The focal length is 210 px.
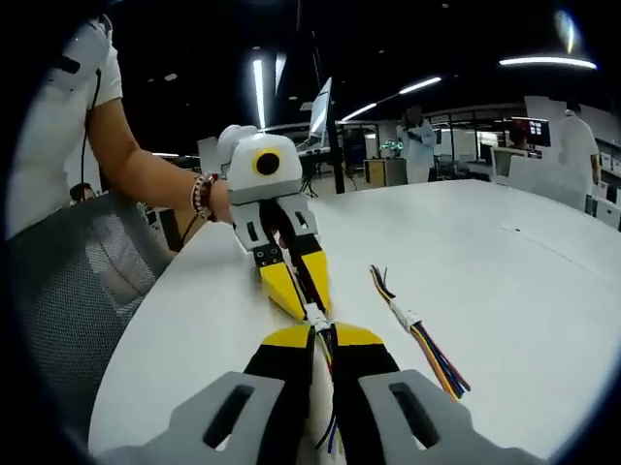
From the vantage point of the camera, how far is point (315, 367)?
115mm

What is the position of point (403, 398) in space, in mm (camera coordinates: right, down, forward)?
(27, 52, 45)

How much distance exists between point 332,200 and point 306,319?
19.02 inches

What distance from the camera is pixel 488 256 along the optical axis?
0.632ft

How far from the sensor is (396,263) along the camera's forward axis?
22.4 cm

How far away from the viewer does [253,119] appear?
5.106 m

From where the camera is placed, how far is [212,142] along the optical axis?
5.423 m

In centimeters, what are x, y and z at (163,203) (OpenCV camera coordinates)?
(-25.0, -5.1, 25.9)

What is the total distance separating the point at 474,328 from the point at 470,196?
534mm

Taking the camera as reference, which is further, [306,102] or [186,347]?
[306,102]

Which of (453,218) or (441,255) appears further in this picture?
(453,218)

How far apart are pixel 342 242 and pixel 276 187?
14.0cm

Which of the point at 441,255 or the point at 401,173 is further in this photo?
the point at 401,173

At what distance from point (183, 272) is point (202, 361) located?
0.190 meters

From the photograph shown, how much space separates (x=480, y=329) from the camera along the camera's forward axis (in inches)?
4.21

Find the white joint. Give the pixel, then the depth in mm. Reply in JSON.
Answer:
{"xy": [316, 316], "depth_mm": 139}

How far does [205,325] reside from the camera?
0.517 feet

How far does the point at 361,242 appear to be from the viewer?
11.37 inches
